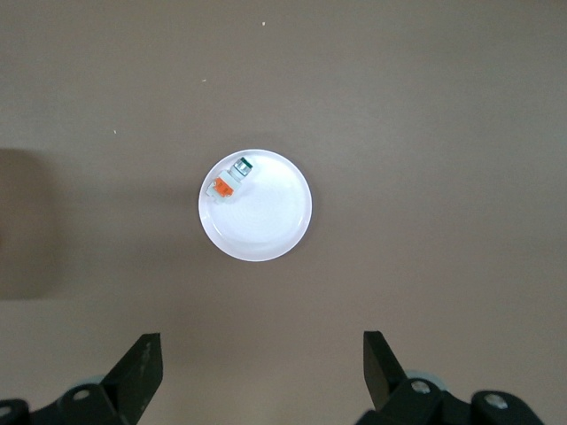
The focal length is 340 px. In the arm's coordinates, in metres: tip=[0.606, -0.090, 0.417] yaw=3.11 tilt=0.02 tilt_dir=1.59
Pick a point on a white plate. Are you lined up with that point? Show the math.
White plate: at (262, 220)
Going straight down, the gripper lands at: (276, 215)
Offset right in the image ≈ -0.024 m
Offset up in the image ≈ -0.008 m
Image right, in the arm's axes = (cos(yaw), sin(yaw)) = (cos(3.11), sin(3.11)) = (-1.000, 0.032)
Image up, in the arm's axes = (-sin(yaw), cos(yaw)) = (-0.032, -1.000)
Move = offset right × image right + offset up × image up = -0.024 × (-1.000, 0.032) + (-0.008) × (-0.032, -1.000) = (0.024, 0.007) m
Target = tip + move = (0.606, -0.090) + (0.024, 0.007) = (0.630, -0.083) m
Distance to move = √(0.024² + 0.007²) = 0.025 m
Lined up (within 0.02 m)? 0.025 ≥ 0.02, so no
